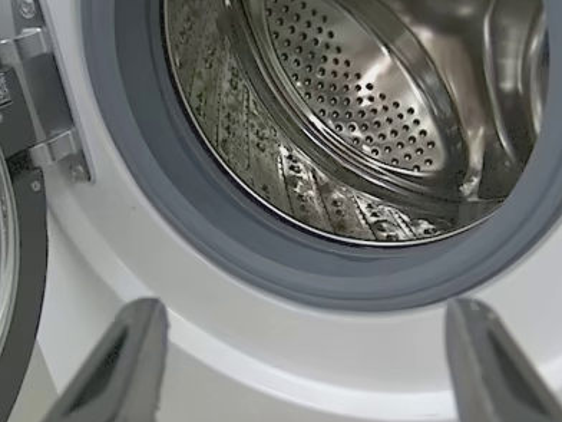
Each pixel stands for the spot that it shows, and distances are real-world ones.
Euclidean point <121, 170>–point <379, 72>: 38 cm
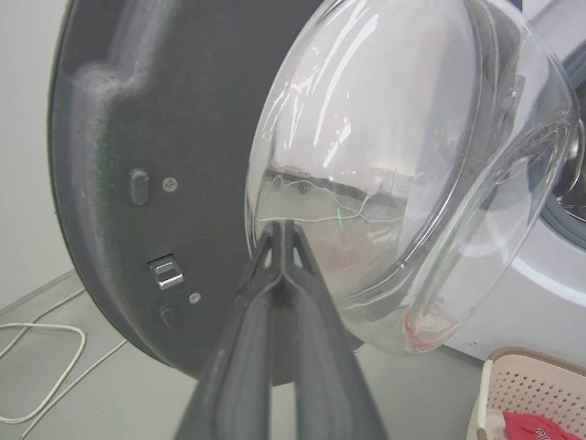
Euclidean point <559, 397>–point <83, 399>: 86 cm
